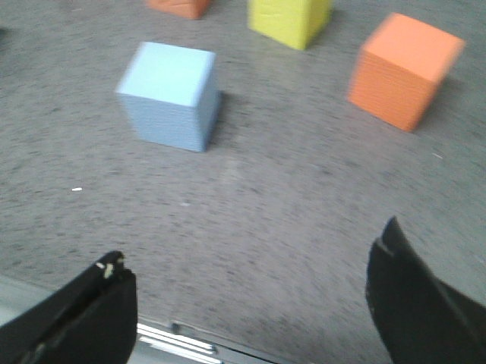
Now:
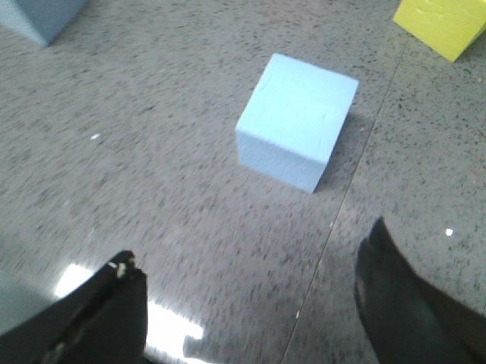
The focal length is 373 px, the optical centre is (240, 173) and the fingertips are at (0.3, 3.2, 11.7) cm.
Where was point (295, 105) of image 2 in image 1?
[166, 72]
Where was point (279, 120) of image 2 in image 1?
[155, 83]
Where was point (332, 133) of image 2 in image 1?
[196, 87]
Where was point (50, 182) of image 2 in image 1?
out of view
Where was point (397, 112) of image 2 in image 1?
[263, 89]
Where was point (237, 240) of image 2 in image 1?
[142, 196]
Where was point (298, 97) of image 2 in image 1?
[168, 67]
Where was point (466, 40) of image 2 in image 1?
[302, 29]
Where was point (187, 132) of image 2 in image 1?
[91, 122]
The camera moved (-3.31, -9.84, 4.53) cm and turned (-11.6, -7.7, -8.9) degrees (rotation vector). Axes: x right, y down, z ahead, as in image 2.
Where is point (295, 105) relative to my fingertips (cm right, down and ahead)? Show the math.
Same point in image 1: (166, 72)
Lens distortion: small
With the camera's turn undone = (166, 72) rotated by (11.6, 7.7, 8.9) degrees = (237, -20)
Disparity in y = -20 - 105 = -125 px
Pixels from centre = -20 - 173 = -193 px
Depth = (focal length * move down - pixels from centre * move ahead) / disparity = (373 * (-9.84) - (-193) * 4.53) / (-125) = (-3670.32 - (-874.29)) / (-125) = -2796.03 / (-125) = 22.4 cm
Right of the camera = (x - centre x) * depth / focal length = (295 - 240) * 22.4 / 373 = 3.3 cm
Down from the camera = (y - centre y) * depth / focal length = (105 - 173) * 22.4 / 373 = -4.1 cm
Offset = (right, down, depth) - fingertips = (3.3, -4.1, 22.4) - (0.3, 3.2, 11.7) = (3.0, -7.3, 10.7) cm
Between the fingers? no
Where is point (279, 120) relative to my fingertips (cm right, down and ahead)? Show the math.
Same point in image 1: (155, 83)
Lens distortion: small
With the camera's turn undone = (155, 83) rotated by (11.6, 7.7, 8.9) degrees = (224, -9)
Disparity in y = -9 - 120 = -129 px
Pixels from centre = -9 - 173 = -182 px
Depth = (focal length * move down - pixels from centre * move ahead) / disparity = (373 * (-9.84) - (-182) * 4.53) / (-129) = (-3670.32 - (-824.46)) / (-129) = -2845.86 / (-129) = 22.1 cm
Right of the camera = (x - centre x) * depth / focal length = (279 - 240) * 22.1 / 373 = 2.3 cm
Down from the camera = (y - centre y) * depth / focal length = (120 - 173) * 22.1 / 373 = -3.1 cm
Offset = (right, down, depth) - fingertips = (2.3, -3.1, 22.1) - (0.3, 3.2, 11.7) = (2.0, -6.3, 10.4) cm
Between the fingers? no
